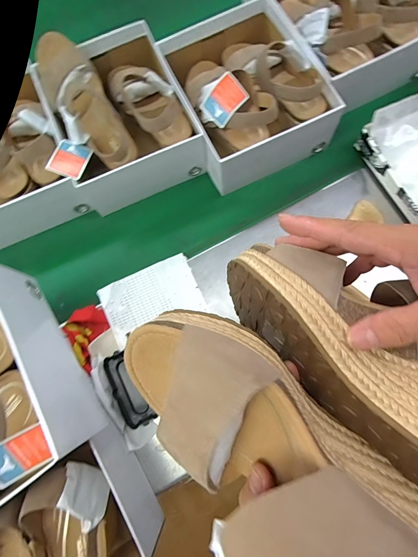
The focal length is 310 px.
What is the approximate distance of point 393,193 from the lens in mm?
504

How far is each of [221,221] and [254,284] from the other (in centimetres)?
35.8

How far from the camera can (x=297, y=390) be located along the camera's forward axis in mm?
198

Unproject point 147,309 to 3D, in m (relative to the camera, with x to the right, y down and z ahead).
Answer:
(-0.101, 0.051, 0.510)

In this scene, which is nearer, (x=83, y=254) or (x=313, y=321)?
(x=313, y=321)

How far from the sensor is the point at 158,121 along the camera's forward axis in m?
0.481

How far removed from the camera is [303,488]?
13.3 centimetres

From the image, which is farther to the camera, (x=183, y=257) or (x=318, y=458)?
(x=183, y=257)

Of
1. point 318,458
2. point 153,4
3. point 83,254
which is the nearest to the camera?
point 318,458

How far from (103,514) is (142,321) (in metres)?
0.253

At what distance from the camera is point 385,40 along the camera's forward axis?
528mm

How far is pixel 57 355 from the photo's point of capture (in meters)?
0.380

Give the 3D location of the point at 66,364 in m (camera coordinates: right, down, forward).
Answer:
(-0.180, 0.109, 0.392)

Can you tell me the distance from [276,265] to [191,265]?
31.5 centimetres

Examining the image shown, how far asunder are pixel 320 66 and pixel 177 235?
0.355 meters

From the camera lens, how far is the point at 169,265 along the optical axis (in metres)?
0.527

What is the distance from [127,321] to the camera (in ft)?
1.658

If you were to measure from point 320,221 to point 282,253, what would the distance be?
4.0 cm

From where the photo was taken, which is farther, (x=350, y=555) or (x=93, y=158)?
(x=93, y=158)

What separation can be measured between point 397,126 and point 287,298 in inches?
19.86

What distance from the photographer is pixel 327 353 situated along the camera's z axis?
0.191m

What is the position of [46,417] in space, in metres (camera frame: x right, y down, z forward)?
(-0.147, 0.126, 0.281)

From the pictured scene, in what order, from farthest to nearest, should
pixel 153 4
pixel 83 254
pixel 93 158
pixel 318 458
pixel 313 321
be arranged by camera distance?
1. pixel 153 4
2. pixel 83 254
3. pixel 93 158
4. pixel 313 321
5. pixel 318 458
